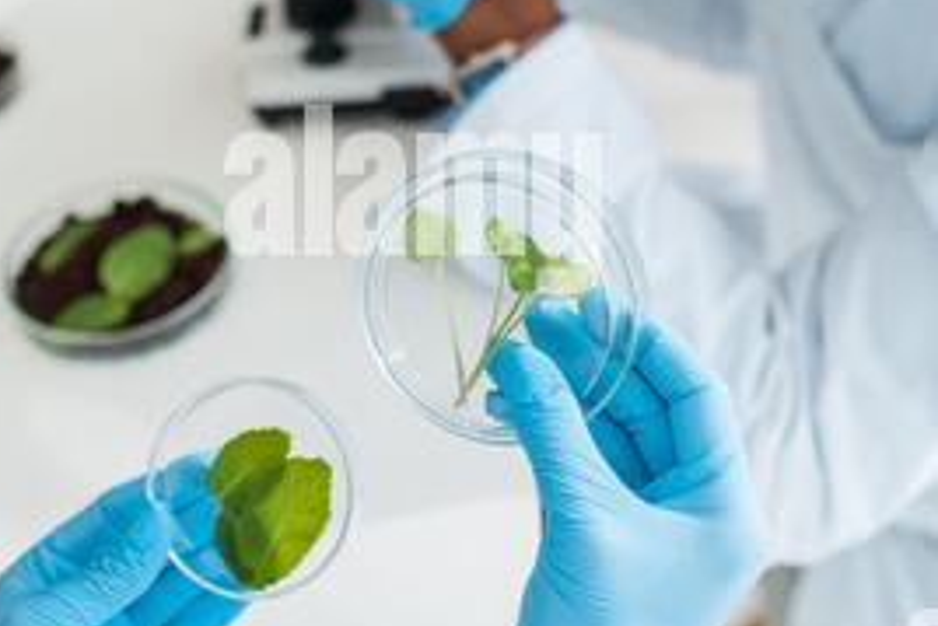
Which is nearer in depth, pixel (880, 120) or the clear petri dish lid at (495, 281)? the clear petri dish lid at (495, 281)
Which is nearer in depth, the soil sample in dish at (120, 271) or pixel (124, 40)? the soil sample in dish at (120, 271)
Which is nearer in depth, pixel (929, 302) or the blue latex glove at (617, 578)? the blue latex glove at (617, 578)
